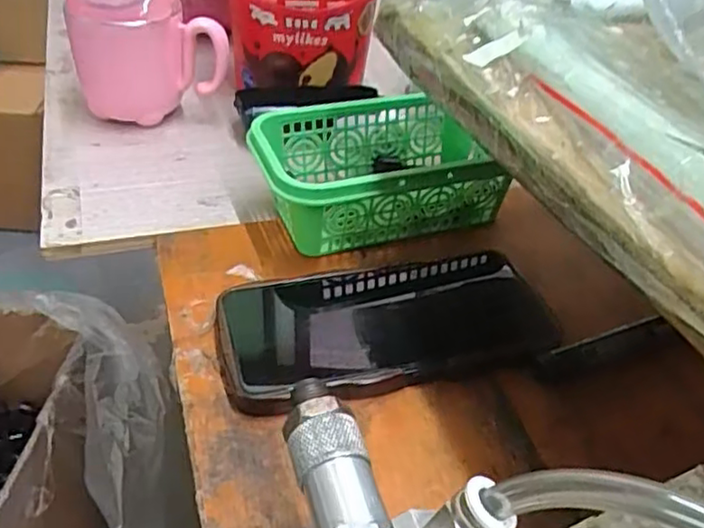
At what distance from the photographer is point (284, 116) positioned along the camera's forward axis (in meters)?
0.410

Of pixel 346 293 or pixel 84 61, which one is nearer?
pixel 346 293

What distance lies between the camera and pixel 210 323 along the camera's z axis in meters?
0.345

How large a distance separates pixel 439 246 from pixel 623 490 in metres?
0.275

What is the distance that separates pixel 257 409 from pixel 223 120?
0.283 m

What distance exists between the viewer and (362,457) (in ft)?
0.682

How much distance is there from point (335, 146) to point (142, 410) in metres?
0.310

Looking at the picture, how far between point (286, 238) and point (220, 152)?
0.119 m

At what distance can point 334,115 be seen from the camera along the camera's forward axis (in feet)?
1.397

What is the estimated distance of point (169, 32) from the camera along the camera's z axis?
458 millimetres

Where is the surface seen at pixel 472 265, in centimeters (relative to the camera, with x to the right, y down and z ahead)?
(7.8, 0.1, 43.6)

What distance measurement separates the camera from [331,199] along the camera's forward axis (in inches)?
13.96

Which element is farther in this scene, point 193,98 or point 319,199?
point 193,98

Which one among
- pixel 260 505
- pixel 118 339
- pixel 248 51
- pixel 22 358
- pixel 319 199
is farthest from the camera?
pixel 22 358

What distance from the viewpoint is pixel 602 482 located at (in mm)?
144

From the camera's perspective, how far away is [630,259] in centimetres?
19.0

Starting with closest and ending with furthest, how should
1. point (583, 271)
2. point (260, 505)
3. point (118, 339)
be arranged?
point (260, 505) < point (583, 271) < point (118, 339)

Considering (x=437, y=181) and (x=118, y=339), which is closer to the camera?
(x=437, y=181)

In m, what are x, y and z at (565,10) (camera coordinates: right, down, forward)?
(0.098, -0.117, 0.310)

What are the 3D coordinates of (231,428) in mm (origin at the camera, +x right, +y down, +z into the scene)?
(-53, 72, 297)

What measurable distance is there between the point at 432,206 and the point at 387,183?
4.6 cm

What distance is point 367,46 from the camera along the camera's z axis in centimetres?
54.2

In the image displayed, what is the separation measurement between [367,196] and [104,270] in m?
1.263
